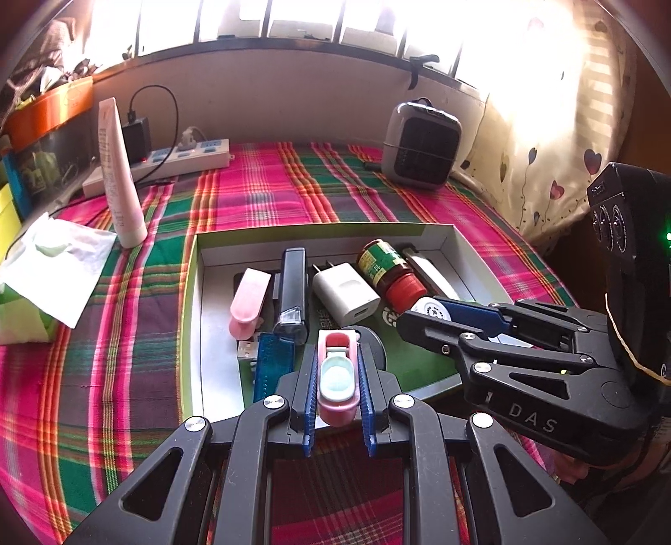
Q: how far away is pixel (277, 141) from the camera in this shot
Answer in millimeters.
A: about 462 mm
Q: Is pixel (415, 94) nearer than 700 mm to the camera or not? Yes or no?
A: yes
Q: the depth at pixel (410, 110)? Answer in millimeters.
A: about 295 mm
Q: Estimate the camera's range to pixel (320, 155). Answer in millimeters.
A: about 411 mm
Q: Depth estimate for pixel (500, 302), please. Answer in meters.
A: about 0.194 m
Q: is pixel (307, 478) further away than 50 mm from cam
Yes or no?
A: yes
